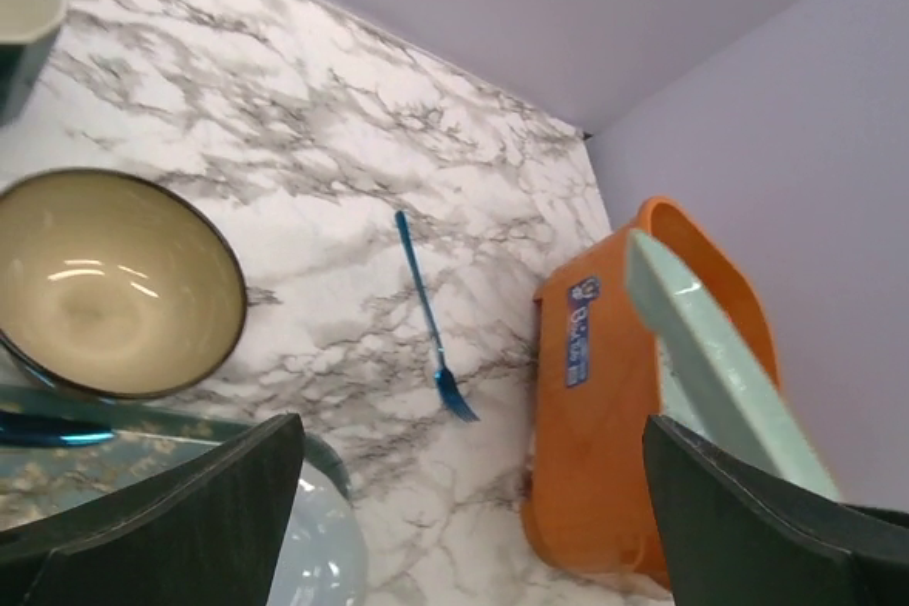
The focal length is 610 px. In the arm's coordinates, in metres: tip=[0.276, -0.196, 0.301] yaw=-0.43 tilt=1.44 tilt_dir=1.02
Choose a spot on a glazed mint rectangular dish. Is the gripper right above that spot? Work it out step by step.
Glazed mint rectangular dish: at (42, 481)
Going straight down, the gripper lands at: (122, 574)
Gap right in the picture ≈ -0.051 m
Gap up in the picture ≈ 0.038 m
Picture right, in the arm's axes = (cos(yaw), sin(yaw)) = (cos(-0.43), sin(-0.43)) = (0.909, -0.417)
Picture up, in the arm's axes = (-sin(yaw), cos(yaw)) = (0.417, 0.909)
Move = gap right × picture right + gap up × picture up = -0.051 × (0.909, -0.417) + 0.038 × (0.417, 0.909) = (-0.031, 0.056) m
Goal = tip + move = (0.276, -0.196) + (-0.031, 0.056) = (0.245, -0.140) m
Length of the move = √((-0.031)² + 0.056²) = 0.064 m
Lined up (within 0.02 m)? 0.064 ≥ 0.02, so no
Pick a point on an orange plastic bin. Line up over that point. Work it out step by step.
Orange plastic bin: at (588, 517)
Going straight down, the gripper lands at: (122, 574)
Gap right in the picture ≈ 0.308 m
Gap up in the picture ≈ 0.072 m
Picture right, in the arm's axes = (cos(yaw), sin(yaw)) = (cos(-0.43), sin(-0.43)) = (0.909, -0.417)
Picture up, in the arm's axes = (-sin(yaw), cos(yaw)) = (0.417, 0.909)
Move = gap right × picture right + gap up × picture up = 0.308 × (0.909, -0.417) + 0.072 × (0.417, 0.909) = (0.310, -0.063) m
Goal = tip + move = (0.276, -0.196) + (0.310, -0.063) = (0.586, -0.259) m
Length of the move = √(0.310² + (-0.063)²) = 0.316 m
Already lined up (within 0.02 m)? 0.316 ≥ 0.02, so no
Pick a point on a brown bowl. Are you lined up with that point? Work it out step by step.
Brown bowl: at (125, 292)
Going straight down, the gripper lands at: (122, 574)
Gap right in the picture ≈ -0.047 m
Gap up in the picture ≈ 0.153 m
Picture right, in the arm's axes = (cos(yaw), sin(yaw)) = (cos(-0.43), sin(-0.43)) = (0.909, -0.417)
Picture up, in the arm's axes = (-sin(yaw), cos(yaw)) = (0.417, 0.909)
Move = gap right × picture right + gap up × picture up = -0.047 × (0.909, -0.417) + 0.153 × (0.417, 0.909) = (0.021, 0.159) m
Goal = tip + move = (0.276, -0.196) + (0.021, 0.159) = (0.297, -0.037) m
Length of the move = √(0.021² + 0.159²) = 0.160 m
Lined up (within 0.02 m)? 0.160 ≥ 0.02, so no
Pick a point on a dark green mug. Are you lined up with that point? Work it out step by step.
Dark green mug: at (33, 11)
Going straight down, the gripper lands at: (122, 574)
Gap right in the picture ≈ -0.134 m
Gap up in the picture ≈ 0.223 m
Picture right, in the arm's axes = (cos(yaw), sin(yaw)) = (cos(-0.43), sin(-0.43)) = (0.909, -0.417)
Picture up, in the arm's axes = (-sin(yaw), cos(yaw)) = (0.417, 0.909)
Move = gap right × picture right + gap up × picture up = -0.134 × (0.909, -0.417) + 0.223 × (0.417, 0.909) = (-0.029, 0.259) m
Goal = tip + move = (0.276, -0.196) + (-0.029, 0.259) = (0.247, 0.063) m
Length of the move = √((-0.029)² + 0.259²) = 0.261 m
Lined up (within 0.02 m)? 0.261 ≥ 0.02, so no
